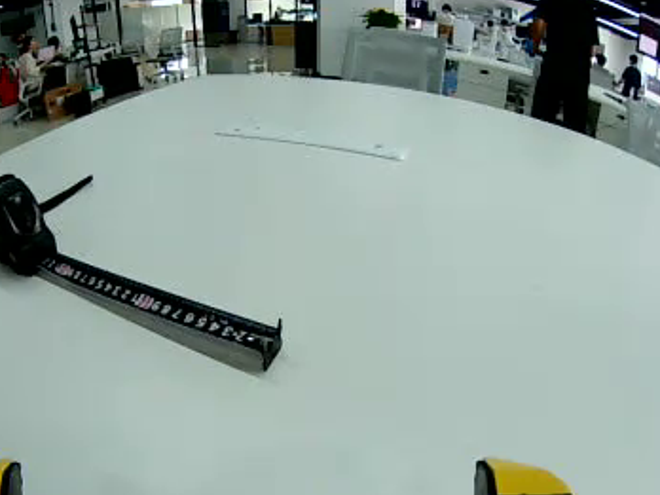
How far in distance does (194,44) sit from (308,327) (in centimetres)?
607.1

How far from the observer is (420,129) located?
2.290 feet

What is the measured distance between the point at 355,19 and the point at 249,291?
5.739 metres

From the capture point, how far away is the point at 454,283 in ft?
1.046

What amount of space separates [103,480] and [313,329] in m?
0.162

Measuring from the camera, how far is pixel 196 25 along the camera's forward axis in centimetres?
525.1

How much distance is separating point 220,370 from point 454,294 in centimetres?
18.7

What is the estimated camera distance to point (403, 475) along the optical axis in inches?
7.06

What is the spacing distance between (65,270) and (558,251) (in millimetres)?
478

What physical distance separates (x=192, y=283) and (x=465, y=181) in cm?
37.6

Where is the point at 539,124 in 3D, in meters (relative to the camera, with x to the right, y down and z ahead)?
(0.561, -0.324, 0.918)

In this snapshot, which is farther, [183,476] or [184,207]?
[184,207]

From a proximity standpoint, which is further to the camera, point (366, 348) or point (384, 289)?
point (384, 289)

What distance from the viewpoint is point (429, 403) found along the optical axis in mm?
220

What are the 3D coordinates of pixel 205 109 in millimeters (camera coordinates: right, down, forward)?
(-250, -296, 780)

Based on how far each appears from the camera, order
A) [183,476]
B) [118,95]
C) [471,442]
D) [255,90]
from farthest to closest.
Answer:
[118,95]
[255,90]
[471,442]
[183,476]

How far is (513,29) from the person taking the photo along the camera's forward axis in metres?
4.586

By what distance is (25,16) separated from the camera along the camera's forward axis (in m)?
4.270

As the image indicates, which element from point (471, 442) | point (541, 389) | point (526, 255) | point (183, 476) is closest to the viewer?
point (183, 476)

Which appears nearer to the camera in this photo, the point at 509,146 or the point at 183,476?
the point at 183,476

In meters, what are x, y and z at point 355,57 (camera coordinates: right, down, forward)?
(0.146, -0.855, 1.677)

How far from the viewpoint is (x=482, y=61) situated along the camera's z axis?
2.756 m

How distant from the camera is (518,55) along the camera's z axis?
3604mm
